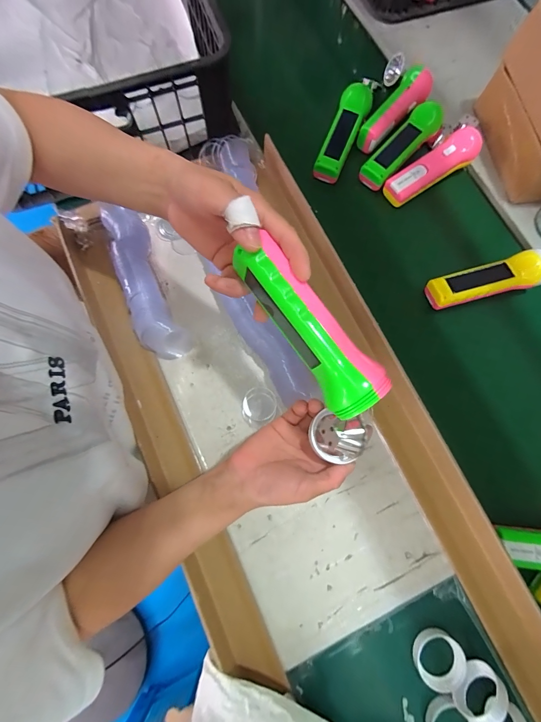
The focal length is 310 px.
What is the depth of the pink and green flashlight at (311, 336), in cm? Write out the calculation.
Opposite edges: (236, 248), (372, 407)
Actual size ≈ 16.3 cm
Size in pixels = √((372 - 236)² + (407 - 248)²) = 209 px
Distance = focal length · actual size / size in pixels = 310 · 16.3 / 209 = 24.2 cm
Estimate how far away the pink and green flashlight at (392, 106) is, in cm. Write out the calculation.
Opposite edges: (356, 145), (430, 71)
Actual size ≈ 17.0 cm
Size in pixels = √((430 - 356)² + (145 - 71)²) = 105 px
Distance = focal length · actual size / size in pixels = 310 · 17.0 / 105 = 50.2 cm
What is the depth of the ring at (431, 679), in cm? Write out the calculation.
Opposite edges: (439, 628), (439, 693)
Actual size ≈ 7.3 cm
Size in pixels = 693 - 628 = 65 px
Distance = focal length · actual size / size in pixels = 310 · 7.3 / 65 = 34.8 cm
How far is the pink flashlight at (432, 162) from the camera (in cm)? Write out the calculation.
Opposite edges: (387, 201), (480, 133)
Actual size ≈ 18.4 cm
Size in pixels = √((480 - 387)² + (201 - 133)²) = 115 px
Distance = focal length · actual size / size in pixels = 310 · 18.4 / 115 = 49.6 cm
